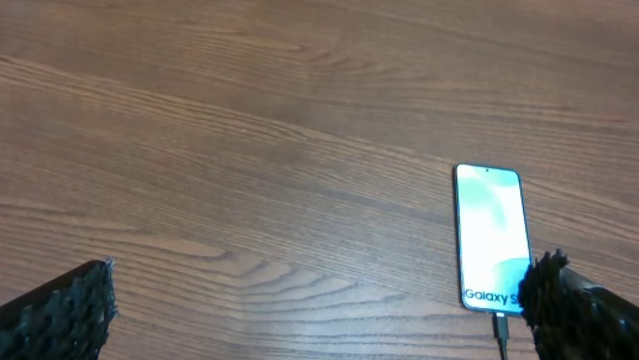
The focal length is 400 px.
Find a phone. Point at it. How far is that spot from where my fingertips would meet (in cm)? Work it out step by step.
Where the fingertips would meet: pixel (303, 283), depth ≈ 9.5 cm
Phone: pixel (488, 196), depth ≈ 44.7 cm
Forward = object depth − fingertip depth = 44.7 − 9.5 = 35.2 cm
Right of the fingertips ≈ 20.3 cm
Down from the fingertips ≈ 2.7 cm
Total distance = √(forward² + right² + down²) = √(35.2² + 20.3² + 2.7²) = 40.7 cm
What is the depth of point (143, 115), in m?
0.473
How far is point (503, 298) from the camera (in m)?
0.395
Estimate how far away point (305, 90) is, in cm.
50.7
